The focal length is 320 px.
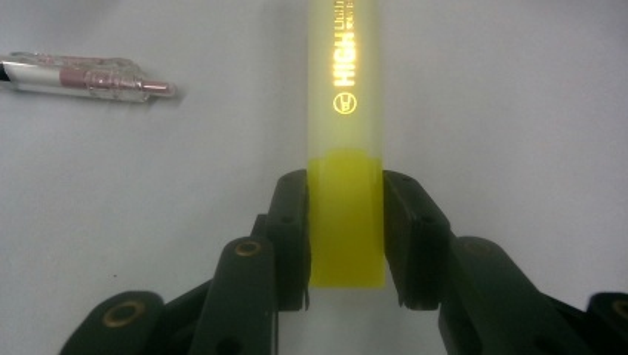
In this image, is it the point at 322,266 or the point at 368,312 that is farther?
the point at 368,312

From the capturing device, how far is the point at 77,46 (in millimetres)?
127

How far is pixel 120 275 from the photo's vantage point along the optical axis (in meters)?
0.110

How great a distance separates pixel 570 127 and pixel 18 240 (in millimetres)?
228

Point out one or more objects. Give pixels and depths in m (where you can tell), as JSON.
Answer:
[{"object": "highlighter", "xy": [345, 222], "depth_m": 0.083}, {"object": "clear pen", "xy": [86, 76]}]

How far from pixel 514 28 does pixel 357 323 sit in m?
0.158

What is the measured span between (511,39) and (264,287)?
17.0cm

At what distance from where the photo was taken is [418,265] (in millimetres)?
74

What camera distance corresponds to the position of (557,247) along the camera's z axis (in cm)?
13.3

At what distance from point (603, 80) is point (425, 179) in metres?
0.111

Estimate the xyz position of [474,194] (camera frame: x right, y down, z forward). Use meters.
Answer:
(0.067, 0.007, 0.134)

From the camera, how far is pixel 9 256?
107 mm

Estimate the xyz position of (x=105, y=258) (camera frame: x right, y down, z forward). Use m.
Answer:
(-0.072, 0.028, 0.111)

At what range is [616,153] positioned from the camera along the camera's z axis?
0.149m

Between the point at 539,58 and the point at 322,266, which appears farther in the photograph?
the point at 539,58

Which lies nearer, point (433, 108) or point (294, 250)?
point (294, 250)

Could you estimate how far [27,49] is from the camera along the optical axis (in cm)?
12.4

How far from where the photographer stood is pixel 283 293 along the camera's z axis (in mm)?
71
